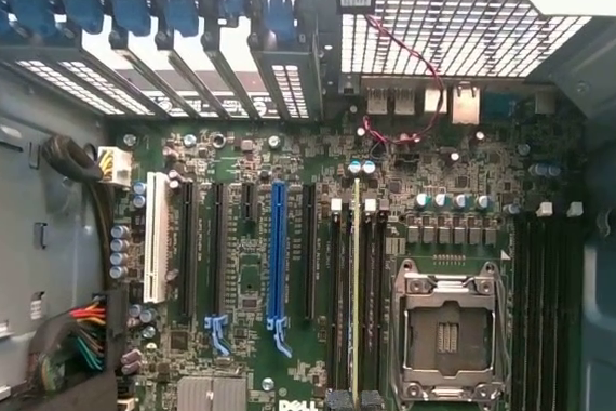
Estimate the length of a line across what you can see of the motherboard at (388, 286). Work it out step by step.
Real span ~ 30.5 cm
Opposite edges: (129, 286), (577, 287)
Apparent span = sqrt((577 - 129)**2 + (287 - 286)**2) = 448 px
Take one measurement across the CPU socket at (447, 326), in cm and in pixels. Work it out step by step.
Real span ~ 8.4 cm
Opposite edges: (446, 400), (448, 274)
Apparent span = sqrt((448 - 446)**2 + (400 - 274)**2) = 126 px
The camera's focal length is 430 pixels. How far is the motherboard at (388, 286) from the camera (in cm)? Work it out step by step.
Distance from the camera = focal length * real span / apparent span = 430 * 30.5 / 448 = 29.3 cm
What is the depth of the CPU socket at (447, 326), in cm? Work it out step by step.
Distance from the camera = focal length * real span / apparent span = 430 * 8.4 / 126 = 28.7 cm
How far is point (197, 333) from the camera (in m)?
0.290
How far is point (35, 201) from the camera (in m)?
0.228
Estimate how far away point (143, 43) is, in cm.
18.6
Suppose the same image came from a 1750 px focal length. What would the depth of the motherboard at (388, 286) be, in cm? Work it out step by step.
Distance from the camera = focal length * real span / apparent span = 1750 * 30.5 / 448 = 119.1 cm
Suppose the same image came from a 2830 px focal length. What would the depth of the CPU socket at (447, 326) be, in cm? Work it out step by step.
Distance from the camera = focal length * real span / apparent span = 2830 * 8.4 / 126 = 188.7 cm
